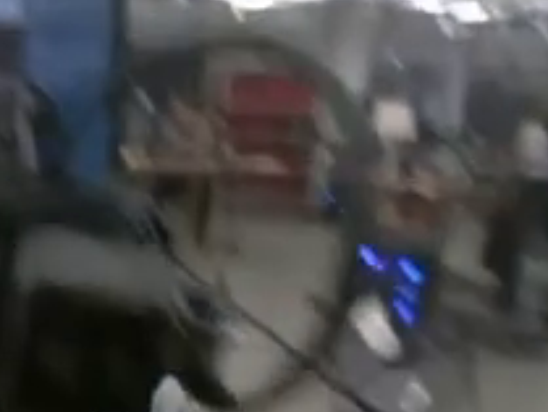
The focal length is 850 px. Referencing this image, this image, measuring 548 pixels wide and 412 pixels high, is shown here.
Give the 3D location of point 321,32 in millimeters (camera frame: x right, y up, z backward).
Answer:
(212, 902, -4807)

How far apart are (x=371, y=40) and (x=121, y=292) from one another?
4756 millimetres

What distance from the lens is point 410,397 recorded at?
11.374ft

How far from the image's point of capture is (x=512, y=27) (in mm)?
4995

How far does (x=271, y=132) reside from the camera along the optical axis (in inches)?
189.03

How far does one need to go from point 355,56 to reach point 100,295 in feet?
15.533

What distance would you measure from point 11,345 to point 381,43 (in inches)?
188.13

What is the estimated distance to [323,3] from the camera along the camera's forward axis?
15.698 ft

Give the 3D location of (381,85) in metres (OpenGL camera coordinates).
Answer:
(0.532, 0.630, -4.912)

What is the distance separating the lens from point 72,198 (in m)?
0.291

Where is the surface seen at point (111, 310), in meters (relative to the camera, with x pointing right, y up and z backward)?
(-0.042, -0.027, -0.218)

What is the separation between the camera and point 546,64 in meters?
5.061

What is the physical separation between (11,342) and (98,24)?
0.655 m

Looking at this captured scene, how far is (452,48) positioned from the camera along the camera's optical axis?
16.252ft

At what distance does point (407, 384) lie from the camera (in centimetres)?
346.1

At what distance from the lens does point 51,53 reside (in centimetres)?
88.3
